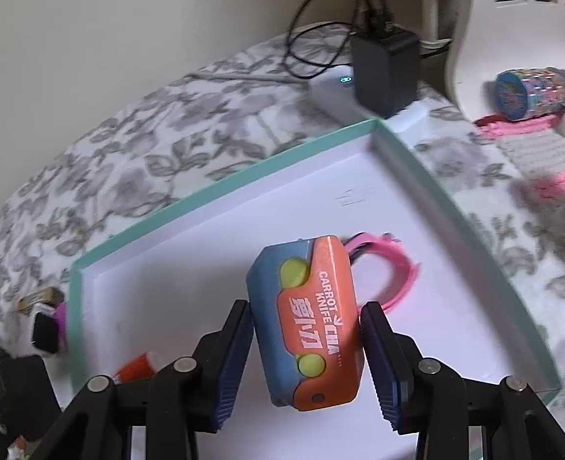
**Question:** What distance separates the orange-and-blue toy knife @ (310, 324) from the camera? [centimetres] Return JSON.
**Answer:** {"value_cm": 11}

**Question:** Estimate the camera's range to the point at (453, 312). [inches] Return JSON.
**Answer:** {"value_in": 6}

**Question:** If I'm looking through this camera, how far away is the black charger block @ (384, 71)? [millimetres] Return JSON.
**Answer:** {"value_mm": 183}

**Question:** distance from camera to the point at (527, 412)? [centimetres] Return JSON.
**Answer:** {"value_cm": 5}

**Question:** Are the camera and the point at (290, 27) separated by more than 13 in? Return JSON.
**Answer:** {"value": true}

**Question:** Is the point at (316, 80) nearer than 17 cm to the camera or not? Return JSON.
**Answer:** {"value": false}

